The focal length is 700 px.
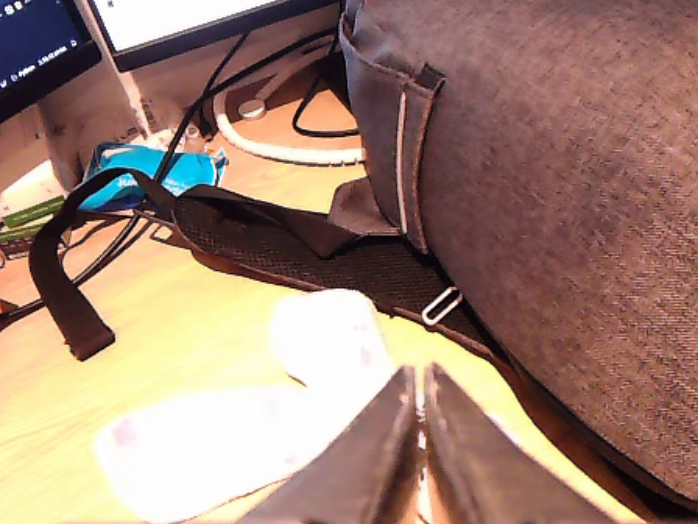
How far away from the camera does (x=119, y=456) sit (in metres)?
0.43

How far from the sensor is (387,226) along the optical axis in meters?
0.52

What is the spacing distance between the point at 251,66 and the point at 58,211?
0.23 m

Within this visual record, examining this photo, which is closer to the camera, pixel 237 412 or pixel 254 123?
pixel 237 412

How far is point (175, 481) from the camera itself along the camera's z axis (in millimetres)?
409

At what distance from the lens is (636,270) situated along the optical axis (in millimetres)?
299

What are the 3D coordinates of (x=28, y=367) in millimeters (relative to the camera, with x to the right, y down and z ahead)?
(-218, 71, 504)

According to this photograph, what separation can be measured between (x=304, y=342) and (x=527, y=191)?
17.8 cm

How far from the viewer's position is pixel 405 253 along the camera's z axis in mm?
506

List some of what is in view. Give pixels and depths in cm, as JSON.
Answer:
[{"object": "backpack", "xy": [620, 162], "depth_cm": 30.5}, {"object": "socks", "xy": [253, 420], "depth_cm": 42.7}, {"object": "black strap", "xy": [55, 269], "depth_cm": 55.1}]

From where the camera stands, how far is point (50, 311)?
52.2cm

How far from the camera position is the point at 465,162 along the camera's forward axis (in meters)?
0.40

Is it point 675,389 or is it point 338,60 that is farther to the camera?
point 338,60

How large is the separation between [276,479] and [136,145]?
14.22 inches

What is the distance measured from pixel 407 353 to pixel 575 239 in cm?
16.3

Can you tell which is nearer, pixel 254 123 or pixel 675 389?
pixel 675 389

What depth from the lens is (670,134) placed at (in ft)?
0.97

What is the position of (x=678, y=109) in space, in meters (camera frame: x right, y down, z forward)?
(0.144, -0.067, 0.299)
